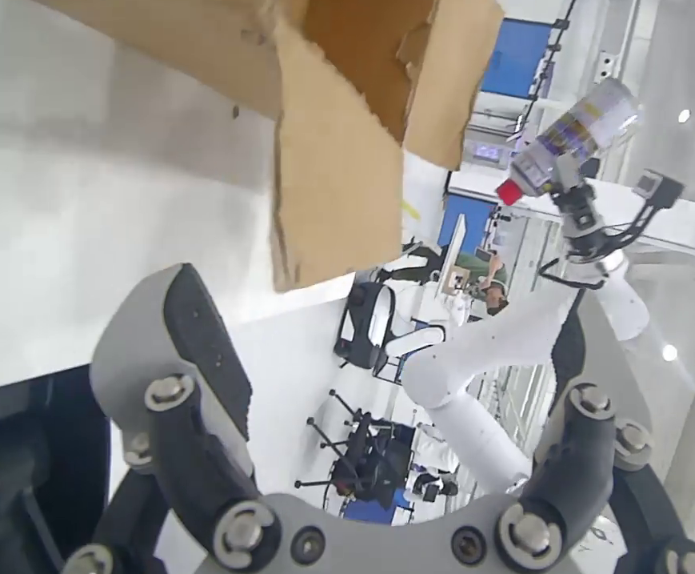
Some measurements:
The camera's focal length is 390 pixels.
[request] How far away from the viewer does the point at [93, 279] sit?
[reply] About 31.0cm.
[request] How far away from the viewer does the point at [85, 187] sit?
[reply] About 28.0cm.
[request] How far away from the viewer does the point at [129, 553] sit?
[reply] About 7.4cm.
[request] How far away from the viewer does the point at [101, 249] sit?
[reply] About 30.6cm.
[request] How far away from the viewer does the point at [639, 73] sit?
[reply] About 491.1cm.
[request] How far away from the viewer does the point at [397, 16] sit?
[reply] About 40.9cm.
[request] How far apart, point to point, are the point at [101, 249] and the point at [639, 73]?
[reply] The distance is about 712.0cm.
